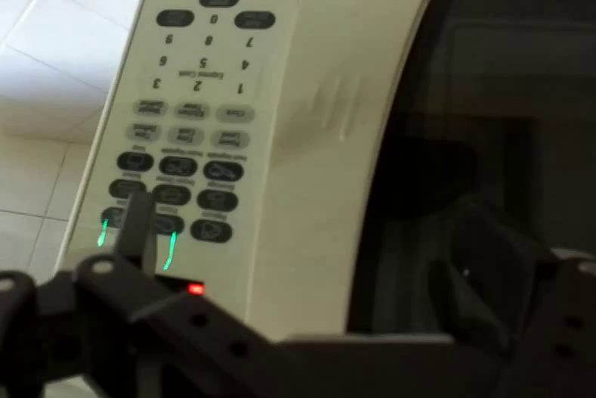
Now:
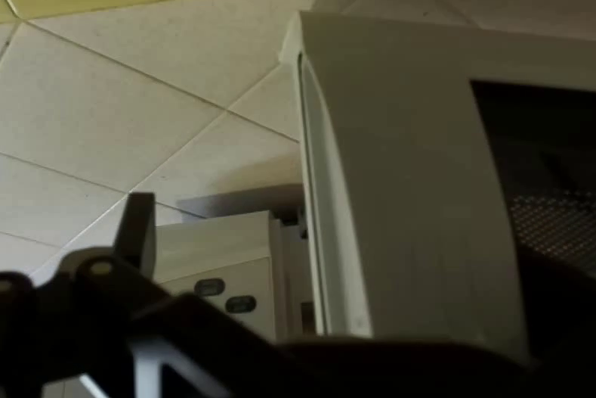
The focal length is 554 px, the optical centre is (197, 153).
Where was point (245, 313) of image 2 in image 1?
[257, 30]
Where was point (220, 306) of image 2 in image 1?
[227, 20]
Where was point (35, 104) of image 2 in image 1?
out of view
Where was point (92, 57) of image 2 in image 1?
out of view
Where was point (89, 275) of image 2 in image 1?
on the gripper
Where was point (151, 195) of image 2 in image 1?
moved
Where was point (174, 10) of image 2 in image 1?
out of view
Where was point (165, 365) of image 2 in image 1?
on the gripper
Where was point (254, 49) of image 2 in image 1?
out of view
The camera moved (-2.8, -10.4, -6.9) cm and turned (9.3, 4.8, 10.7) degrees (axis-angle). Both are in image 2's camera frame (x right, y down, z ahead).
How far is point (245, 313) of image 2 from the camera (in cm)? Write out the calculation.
In image 1: (257, 30)
Lens distortion: small
Without the rotation = (257, 30) rotated by (-9.3, -4.8, -10.7) degrees = (195, 117)
Disparity in y = 117 − 313 = -196 px
Pixels from centre = 117 − 153 = -36 px
Depth = (focal length × move down − pixels from centre × move ahead) ÷ disparity = (554 × (-10.4) − (-36) × (-6.9)) ÷ (-196) = (-5761.6 − 248.4) ÷ (-196) = -6010 ÷ (-196) = 30.7 cm
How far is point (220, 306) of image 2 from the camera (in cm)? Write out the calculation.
In image 1: (227, 20)
Lens distortion: small
Without the rotation = (227, 20) rotated by (-9.3, -4.8, -10.7) degrees = (164, 113)
Disparity in y = 113 − 306 = -193 px
Pixels from centre = 113 − 153 = -40 px
Depth = (focal length × move down − pixels from centre × move ahead) ÷ disparity = (554 × (-10.4) − (-40) × (-6.9)) ÷ (-193) = (-5761.6 − 276) ÷ (-193) = -6037.6 ÷ (-193) = 31.3 cm
